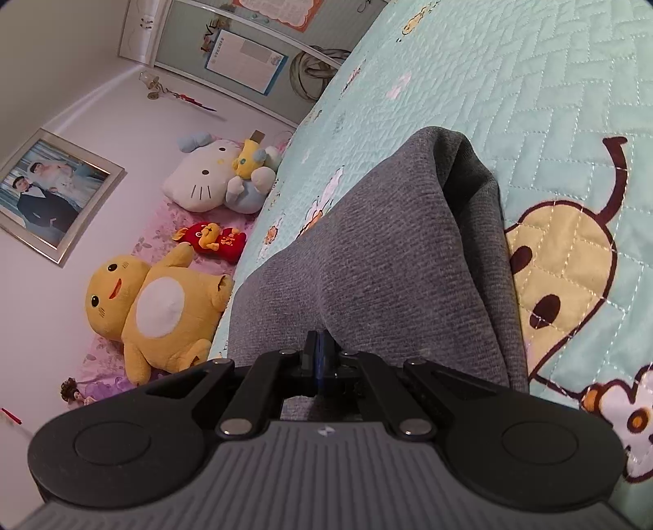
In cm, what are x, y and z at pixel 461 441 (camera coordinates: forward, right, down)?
(5.1, 2.7, 3.6)

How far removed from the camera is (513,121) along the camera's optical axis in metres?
0.124

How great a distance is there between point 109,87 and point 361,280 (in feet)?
9.184

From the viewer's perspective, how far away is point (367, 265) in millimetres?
114

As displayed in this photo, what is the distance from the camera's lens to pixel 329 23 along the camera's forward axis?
1690 millimetres

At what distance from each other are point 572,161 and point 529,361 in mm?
78

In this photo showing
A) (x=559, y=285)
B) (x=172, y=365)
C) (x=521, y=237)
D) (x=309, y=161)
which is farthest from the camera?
(x=172, y=365)

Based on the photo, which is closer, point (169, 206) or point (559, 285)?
point (559, 285)

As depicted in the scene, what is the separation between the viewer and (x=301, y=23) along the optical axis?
5.617 feet

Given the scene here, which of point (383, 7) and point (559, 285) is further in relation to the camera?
point (383, 7)

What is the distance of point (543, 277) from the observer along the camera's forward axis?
0.086 metres

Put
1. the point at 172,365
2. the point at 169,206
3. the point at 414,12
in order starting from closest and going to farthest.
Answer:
1. the point at 414,12
2. the point at 172,365
3. the point at 169,206

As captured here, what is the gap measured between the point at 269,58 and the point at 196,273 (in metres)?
1.897

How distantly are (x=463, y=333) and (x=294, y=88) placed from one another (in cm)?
260.1

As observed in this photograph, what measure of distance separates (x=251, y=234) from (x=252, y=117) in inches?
63.74

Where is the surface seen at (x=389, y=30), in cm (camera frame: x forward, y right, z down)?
(56.0, 14.4, -56.9)

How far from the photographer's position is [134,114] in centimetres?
171.7

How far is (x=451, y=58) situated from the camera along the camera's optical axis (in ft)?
0.724

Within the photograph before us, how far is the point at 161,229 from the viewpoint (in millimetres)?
1383

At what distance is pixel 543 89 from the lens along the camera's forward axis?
10.6 centimetres

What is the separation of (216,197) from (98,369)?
98.6 centimetres

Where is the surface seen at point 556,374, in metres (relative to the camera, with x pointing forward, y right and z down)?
(0.068, 0.067, 0.032)

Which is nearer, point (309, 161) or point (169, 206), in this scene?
point (309, 161)
